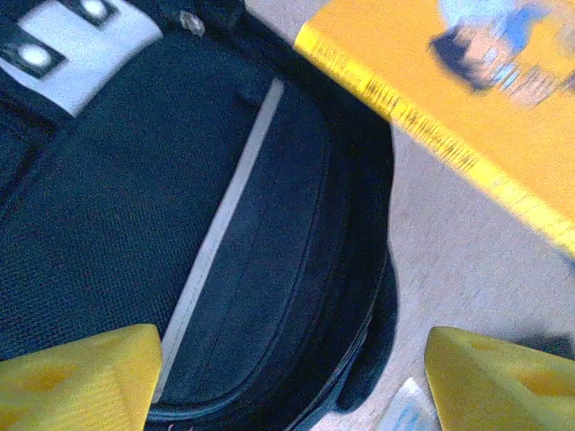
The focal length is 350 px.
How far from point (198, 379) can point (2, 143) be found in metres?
0.16

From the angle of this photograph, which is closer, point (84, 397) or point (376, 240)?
point (84, 397)

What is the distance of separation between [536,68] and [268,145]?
15.1 centimetres

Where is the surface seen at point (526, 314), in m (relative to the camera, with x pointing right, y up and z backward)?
(0.273, -0.114, -0.395)

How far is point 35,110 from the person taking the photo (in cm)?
19.6

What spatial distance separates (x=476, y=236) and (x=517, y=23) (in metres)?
0.28

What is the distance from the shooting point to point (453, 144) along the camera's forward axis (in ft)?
0.47

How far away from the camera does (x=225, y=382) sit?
0.614ft

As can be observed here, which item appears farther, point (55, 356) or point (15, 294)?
point (15, 294)

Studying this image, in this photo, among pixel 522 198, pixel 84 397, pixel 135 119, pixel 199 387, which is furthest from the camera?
pixel 135 119

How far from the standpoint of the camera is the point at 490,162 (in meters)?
0.14

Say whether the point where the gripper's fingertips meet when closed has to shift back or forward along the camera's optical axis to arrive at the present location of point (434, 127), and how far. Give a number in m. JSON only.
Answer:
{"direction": "forward", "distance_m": 0.051}

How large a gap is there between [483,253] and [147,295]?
36.5 centimetres

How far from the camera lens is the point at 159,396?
170 millimetres

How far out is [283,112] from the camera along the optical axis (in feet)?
0.82

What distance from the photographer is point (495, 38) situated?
6.44 inches

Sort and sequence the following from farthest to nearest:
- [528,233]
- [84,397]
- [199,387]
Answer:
[528,233]
[199,387]
[84,397]

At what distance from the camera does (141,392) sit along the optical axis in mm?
83

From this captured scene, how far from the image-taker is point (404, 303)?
0.33 metres

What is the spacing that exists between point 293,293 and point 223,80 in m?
0.15

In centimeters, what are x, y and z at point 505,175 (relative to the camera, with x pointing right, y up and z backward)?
(8.7, 1.6, -13.8)

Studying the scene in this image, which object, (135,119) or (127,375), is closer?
(127,375)

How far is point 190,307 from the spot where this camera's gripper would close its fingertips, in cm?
10.8

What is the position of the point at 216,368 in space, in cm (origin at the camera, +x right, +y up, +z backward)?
(-3.8, -8.2, -18.6)

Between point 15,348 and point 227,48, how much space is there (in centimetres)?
23.6

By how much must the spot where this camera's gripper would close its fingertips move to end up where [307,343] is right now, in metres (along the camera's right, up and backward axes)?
(0.011, -0.046, -0.126)

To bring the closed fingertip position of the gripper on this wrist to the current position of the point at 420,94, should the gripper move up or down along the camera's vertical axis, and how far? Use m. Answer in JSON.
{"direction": "up", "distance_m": 0.085}
